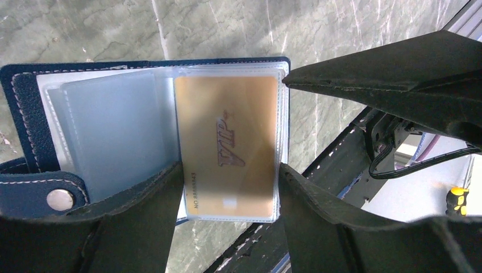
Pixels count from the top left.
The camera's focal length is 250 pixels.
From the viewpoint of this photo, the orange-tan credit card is 13.1 cm away.
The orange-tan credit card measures 5.3 cm across.
